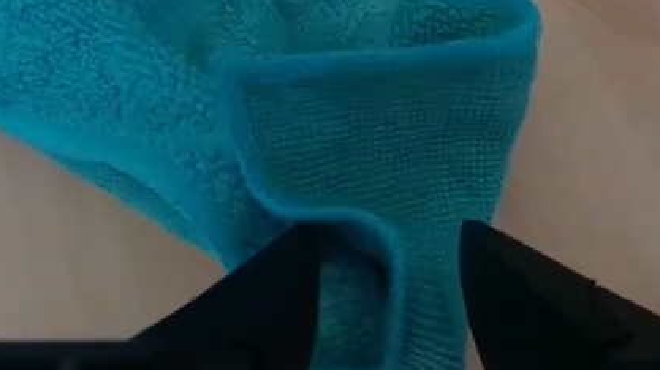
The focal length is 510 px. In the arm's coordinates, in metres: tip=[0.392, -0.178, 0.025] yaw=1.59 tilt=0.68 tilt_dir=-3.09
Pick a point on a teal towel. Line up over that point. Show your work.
Teal towel: at (198, 26)
Going straight down, the gripper lands at: (398, 253)
Error right in the picture ≈ -0.053 m
Error up in the picture ≈ 0.064 m
Picture right, in the arm's axes = (cos(yaw), sin(yaw)) = (cos(1.59), sin(1.59)) = (-0.019, 1.000)
Picture up, in the arm's axes = (-sin(yaw), cos(yaw)) = (-1.000, -0.019)
Move = error right × picture right + error up × picture up = -0.053 × (-0.019, 1.000) + 0.064 × (-1.000, -0.019) = (-0.063, -0.054) m
New position = tip + move = (0.392, -0.178) + (-0.063, -0.054) = (0.329, -0.232) m
Distance to move = √((-0.063)² + (-0.054)²) = 0.083 m
Lined up before the move (within 0.02 m)? 0.083 ≥ 0.02, so no
